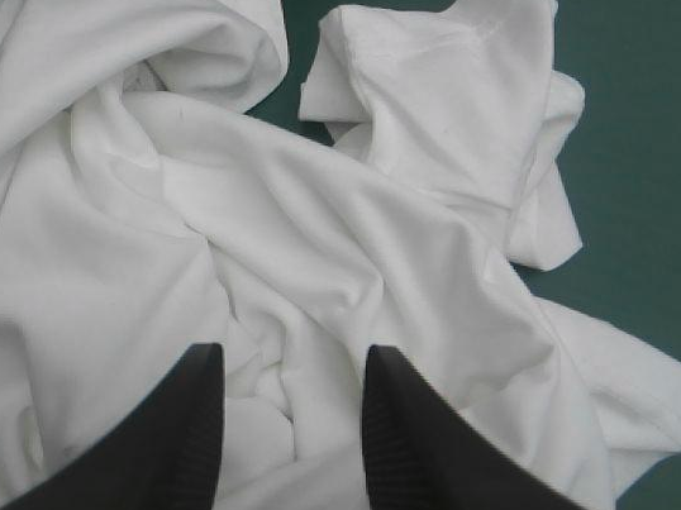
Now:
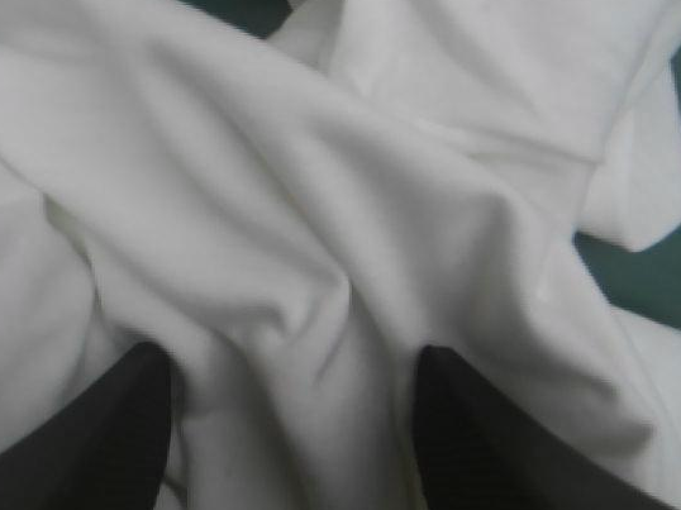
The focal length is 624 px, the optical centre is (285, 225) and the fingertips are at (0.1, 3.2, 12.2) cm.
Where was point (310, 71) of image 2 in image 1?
[359, 163]
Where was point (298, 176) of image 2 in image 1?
[354, 218]
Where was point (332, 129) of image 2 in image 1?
[372, 191]
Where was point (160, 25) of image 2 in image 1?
[280, 140]
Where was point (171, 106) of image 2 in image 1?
[283, 184]
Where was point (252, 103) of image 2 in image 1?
[329, 179]
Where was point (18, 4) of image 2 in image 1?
[195, 136]
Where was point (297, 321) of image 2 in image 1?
[354, 301]
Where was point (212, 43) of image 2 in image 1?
[308, 149]
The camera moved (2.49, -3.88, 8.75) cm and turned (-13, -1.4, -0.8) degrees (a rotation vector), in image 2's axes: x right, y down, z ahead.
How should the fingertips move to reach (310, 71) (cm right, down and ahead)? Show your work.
Match in image 1: (359, 163)
Lens distortion: small
Corrected for the turn = (359, 163) rotated by (13, 1.4, 0.8) degrees = (381, 15)
Parallax in x = 381 - 310 = 71 px
Pixels from centre = 381 - 285 = 96 px
Depth = (focal length × move right - pixels from centre × move ahead) / parallax = (624 × 2.49 - 96 × 8.75) / 71 = (1553.76 - 840) / 71 = 713.76 / 71 = 10.1 cm
Right of the camera = (x - centre x) × depth / focal length = (310 - 285) × 10.1 / 624 = 0.4 cm
Down from the camera = (y - centre y) × depth / focal length = (71 - 225) × 10.1 / 624 = -2.5 cm
Offset = (right, down, depth) - fingertips = (0.4, -2.5, 10.1) - (0.1, 3.2, 12.2) = (0.3, -5.7, -2.1) cm
Between the fingers? no
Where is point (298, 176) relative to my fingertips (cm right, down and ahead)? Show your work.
Match in image 1: (354, 218)
Lens distortion: small
Corrected for the turn = (354, 218) rotated by (13, 1.4, 0.8) degrees = (373, 74)
Parallax in y = 74 - 176 = -102 px
Pixels from centre = 74 - 225 = -151 px
Depth = (focal length × move down - pixels from centre × move ahead) / parallax = (624 × (-3.88) - (-151) × 8.75) / (-102) = (-2421.12 - (-1321.25)) / (-102) = -1099.87 / (-102) = 10.8 cm
Right of the camera = (x - centre x) × depth / focal length = (298 - 285) × 10.8 / 624 = 0.2 cm
Down from the camera = (y - centre y) × depth / focal length = (176 - 225) × 10.8 / 624 = -0.8 cm
Offset = (right, down, depth) - fingertips = (0.2, -0.8, 10.8) - (0.1, 3.2, 12.2) = (0.1, -4.0, -1.4) cm
Between the fingers? no
